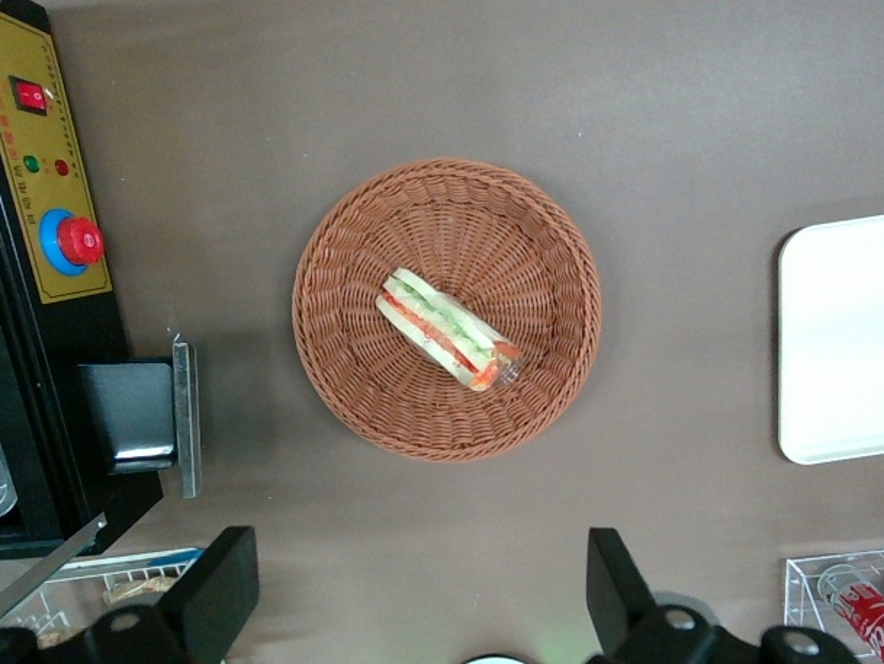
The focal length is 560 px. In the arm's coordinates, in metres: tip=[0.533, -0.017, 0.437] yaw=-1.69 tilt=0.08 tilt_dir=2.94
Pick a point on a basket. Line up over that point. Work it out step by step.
Basket: pixel (472, 225)
Where the gripper would land: (454, 321)
Offset right in the picture ≈ 0.017 m
Offset up in the picture ≈ 0.081 m
Picture right, in the arm's axes = (cos(yaw), sin(yaw)) = (cos(-1.69), sin(-1.69)) = (-0.119, -0.993)
Picture up, in the arm's axes = (-sin(yaw), cos(yaw)) = (0.993, -0.119)
Move = offset right × picture right + offset up × picture up = 0.017 × (-0.119, -0.993) + 0.081 × (0.993, -0.119) = (0.078, -0.027) m
Goal = tip + move = (0.533, -0.017) + (0.078, -0.027) = (0.611, -0.044) m
Length of the move = √(0.078² + (-0.027)²) = 0.083 m
Lined up already (within 0.02 m)? 0.083 ≥ 0.02, so no
